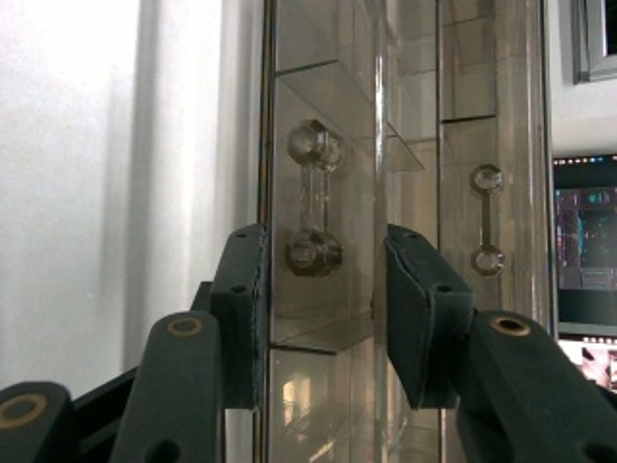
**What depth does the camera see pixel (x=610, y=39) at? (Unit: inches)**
Depth: 44.3 inches.

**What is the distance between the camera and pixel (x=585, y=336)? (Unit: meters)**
1.644 meters from the camera.

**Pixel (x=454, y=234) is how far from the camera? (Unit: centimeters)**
Around 13.9 centimeters.

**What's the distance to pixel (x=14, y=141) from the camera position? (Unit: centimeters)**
Roughly 8.3 centimeters.

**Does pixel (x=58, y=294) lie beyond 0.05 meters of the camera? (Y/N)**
Y

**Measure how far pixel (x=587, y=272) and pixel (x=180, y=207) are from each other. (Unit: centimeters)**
192.4 centimeters or so.

